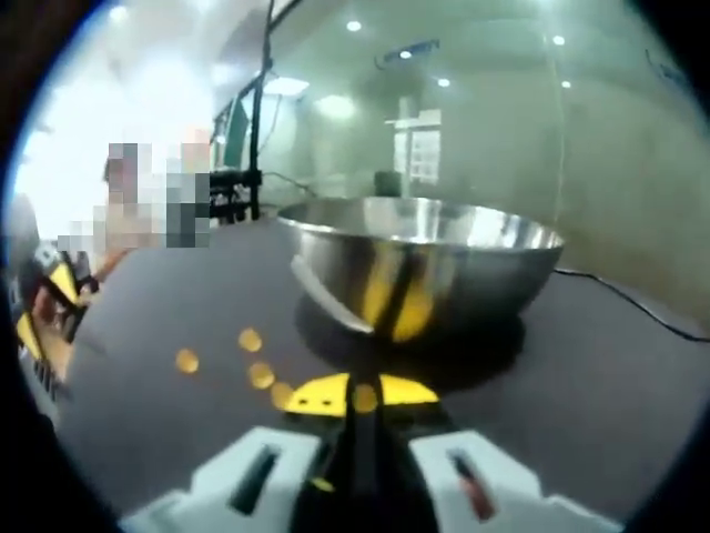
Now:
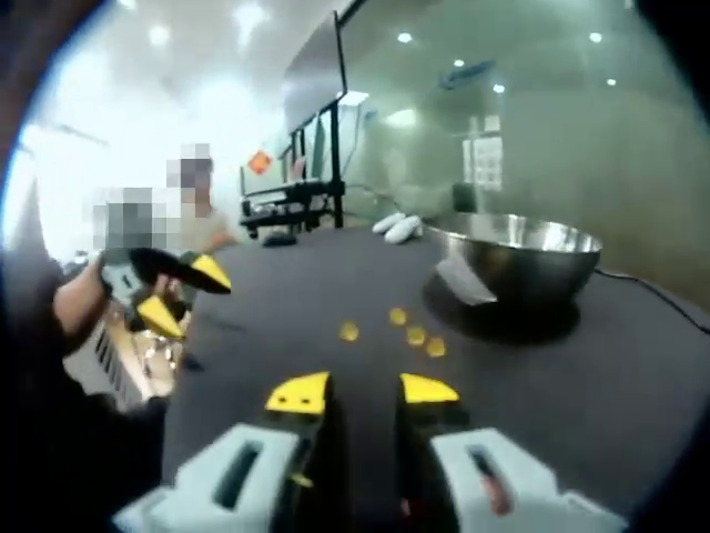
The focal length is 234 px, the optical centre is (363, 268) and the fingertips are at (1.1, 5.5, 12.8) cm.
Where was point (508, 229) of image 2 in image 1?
[417, 217]
